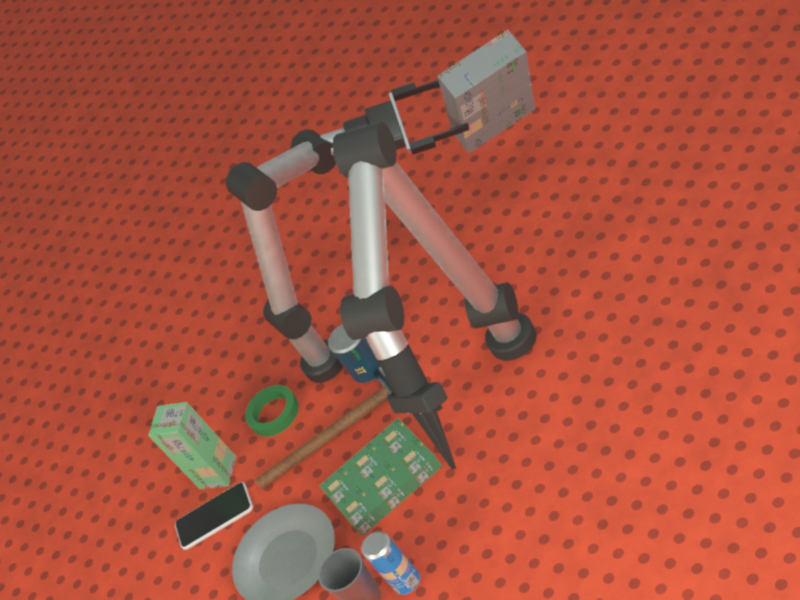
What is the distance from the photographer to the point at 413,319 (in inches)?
123.10

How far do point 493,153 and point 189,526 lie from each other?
39.84 inches

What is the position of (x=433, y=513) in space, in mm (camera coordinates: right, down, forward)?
(60, 382, 2802)

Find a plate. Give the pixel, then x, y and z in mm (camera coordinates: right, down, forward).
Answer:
(283, 553), at (-215, 468, 2888)

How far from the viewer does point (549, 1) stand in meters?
3.57

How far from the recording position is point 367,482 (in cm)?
286.6

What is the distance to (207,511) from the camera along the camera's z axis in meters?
3.03

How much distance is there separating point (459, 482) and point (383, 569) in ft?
0.82

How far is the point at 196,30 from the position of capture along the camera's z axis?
414.0cm

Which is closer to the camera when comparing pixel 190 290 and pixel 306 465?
pixel 306 465

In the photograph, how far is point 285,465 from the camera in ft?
9.84

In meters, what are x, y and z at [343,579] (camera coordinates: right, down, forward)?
(-0.099, 0.489, 2.739)

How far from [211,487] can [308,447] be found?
226 mm

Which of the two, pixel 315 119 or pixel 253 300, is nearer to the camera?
pixel 253 300

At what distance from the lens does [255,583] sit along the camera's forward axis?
2.87m

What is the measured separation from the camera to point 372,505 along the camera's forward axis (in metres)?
2.83

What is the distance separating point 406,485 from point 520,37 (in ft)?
3.92
